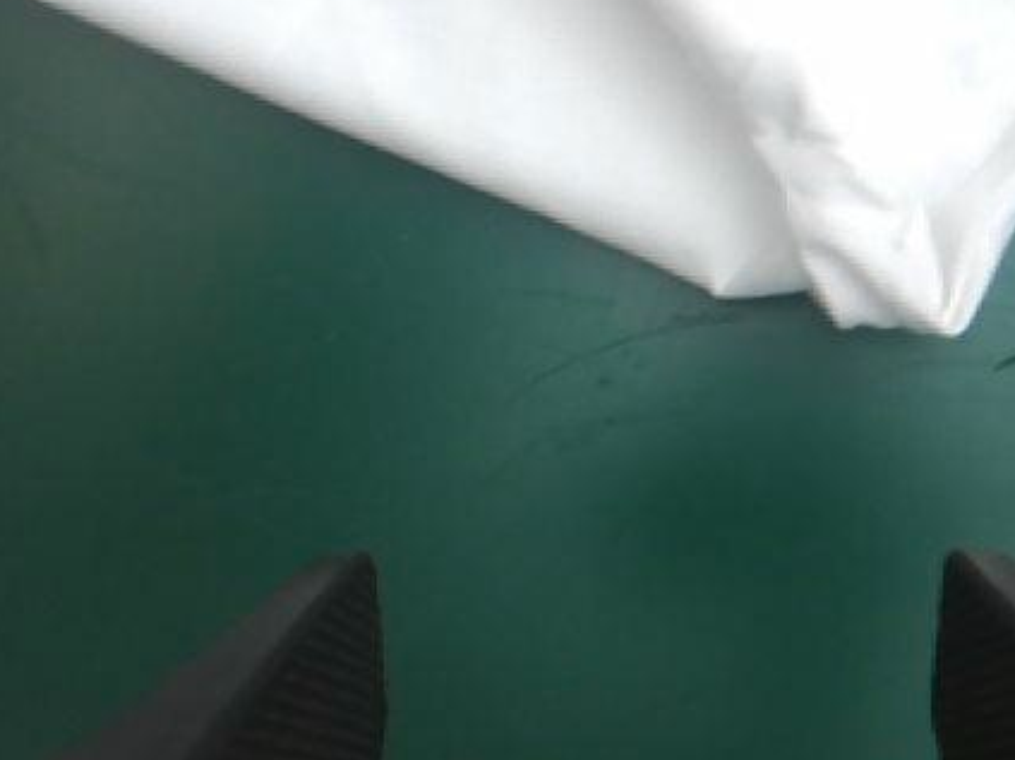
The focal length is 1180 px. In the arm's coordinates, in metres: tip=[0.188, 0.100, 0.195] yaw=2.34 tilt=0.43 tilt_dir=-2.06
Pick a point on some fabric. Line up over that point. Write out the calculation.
Fabric: at (785, 49)
Going straight down, the gripper lands at: (718, 516)
Offset right in the picture ~ 0.012 m
Offset up in the picture ~ 0.091 m
Picture right, in the arm's axes = (cos(yaw), sin(yaw)) = (cos(2.34), sin(2.34)) = (-0.696, 0.718)
Picture up, in the arm's axes = (-sin(yaw), cos(yaw)) = (-0.718, -0.696)
Move = offset right * picture right + offset up * picture up = 0.012 * (-0.696, 0.718) + 0.091 * (-0.718, -0.696) = (-0.074, -0.055) m
New position = tip + move = (0.188, 0.100) + (-0.074, -0.055) = (0.114, 0.045) m
Distance to move = sqrt((-0.074)**2 + (-0.055)**2) = 0.092 m
Lined up already (within 0.02 m)? 0.092 >= 0.02, so no
